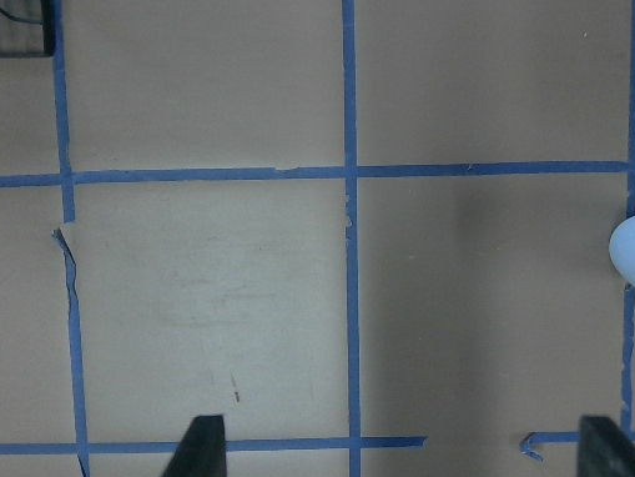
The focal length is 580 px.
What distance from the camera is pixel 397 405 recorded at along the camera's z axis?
0.511 meters

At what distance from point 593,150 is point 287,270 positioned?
280 mm

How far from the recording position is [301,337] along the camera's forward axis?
508 millimetres

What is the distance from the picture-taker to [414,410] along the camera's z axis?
0.511 m

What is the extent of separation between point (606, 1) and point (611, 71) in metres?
0.058

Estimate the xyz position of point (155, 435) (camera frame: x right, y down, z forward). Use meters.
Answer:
(-0.143, 0.174, 0.527)

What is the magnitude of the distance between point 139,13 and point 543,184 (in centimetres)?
36.8

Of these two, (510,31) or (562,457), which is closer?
(510,31)

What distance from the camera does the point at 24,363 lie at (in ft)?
1.722

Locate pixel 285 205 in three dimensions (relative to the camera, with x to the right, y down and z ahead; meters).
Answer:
(-0.027, -0.028, 0.495)

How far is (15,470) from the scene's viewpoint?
1.765ft

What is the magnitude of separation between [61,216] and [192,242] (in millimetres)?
113

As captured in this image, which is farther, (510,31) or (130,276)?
(130,276)

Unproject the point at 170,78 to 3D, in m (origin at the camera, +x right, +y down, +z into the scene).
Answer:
(-0.123, -0.134, 0.487)

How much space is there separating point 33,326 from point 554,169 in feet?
1.541

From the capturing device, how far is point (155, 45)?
1.589ft

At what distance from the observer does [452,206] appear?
48.7 cm

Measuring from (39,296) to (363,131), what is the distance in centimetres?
31.4

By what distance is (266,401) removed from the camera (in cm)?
51.7

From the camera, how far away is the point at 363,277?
0.499 metres
